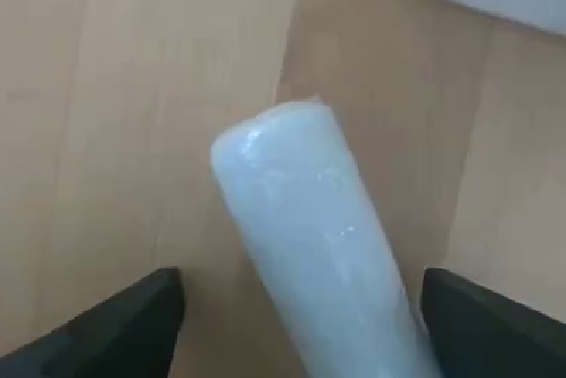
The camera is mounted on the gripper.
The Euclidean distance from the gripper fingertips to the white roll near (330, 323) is 1.3 cm.
